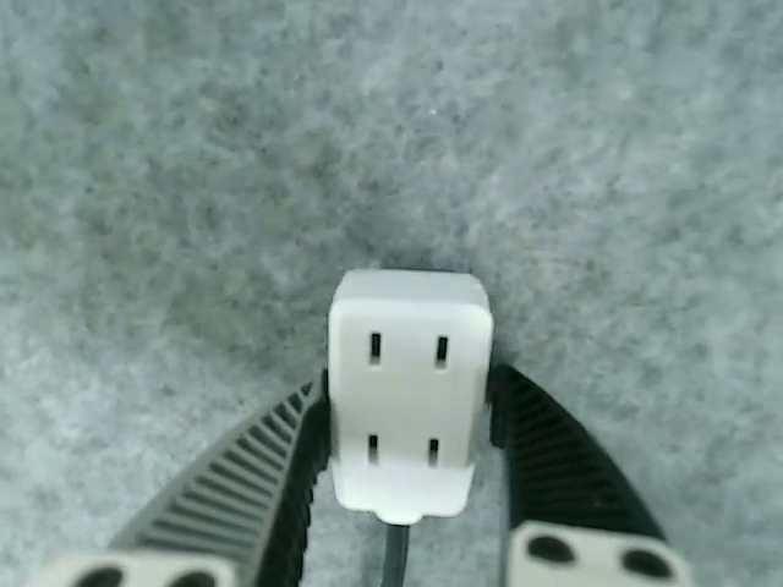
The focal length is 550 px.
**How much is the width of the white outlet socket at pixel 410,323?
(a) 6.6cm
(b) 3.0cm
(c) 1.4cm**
b

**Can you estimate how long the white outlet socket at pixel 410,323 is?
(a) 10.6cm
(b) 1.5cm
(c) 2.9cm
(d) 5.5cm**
d

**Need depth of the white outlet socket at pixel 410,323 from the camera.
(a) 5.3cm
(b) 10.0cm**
b

